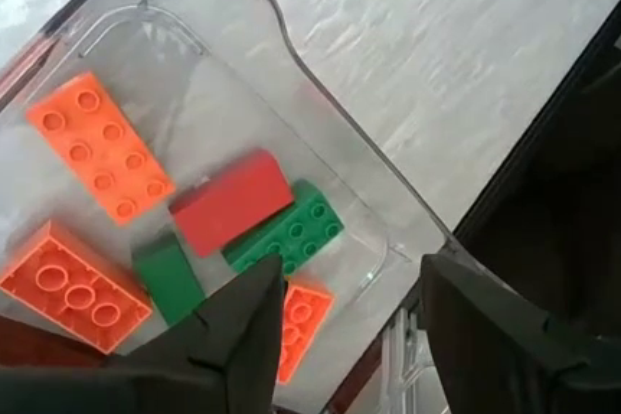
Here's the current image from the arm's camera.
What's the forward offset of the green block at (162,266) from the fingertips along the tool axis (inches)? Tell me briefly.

4.5 in in the pointing direction.

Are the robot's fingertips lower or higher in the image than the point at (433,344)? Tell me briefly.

In the image, the robot's fingertips appear higher than the point at (433,344).

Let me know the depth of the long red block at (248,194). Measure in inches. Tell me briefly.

The depth is 9.6 in.

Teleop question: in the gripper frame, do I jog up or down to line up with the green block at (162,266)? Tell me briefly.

Move the gripper down.

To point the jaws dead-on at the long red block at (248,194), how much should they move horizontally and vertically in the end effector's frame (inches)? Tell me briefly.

You'd move 1.4 in left and 1.1 in down.

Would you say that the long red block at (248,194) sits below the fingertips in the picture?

No.

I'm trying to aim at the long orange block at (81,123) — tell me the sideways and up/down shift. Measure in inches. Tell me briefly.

The move is 3.9 in left and 0.7 in up.

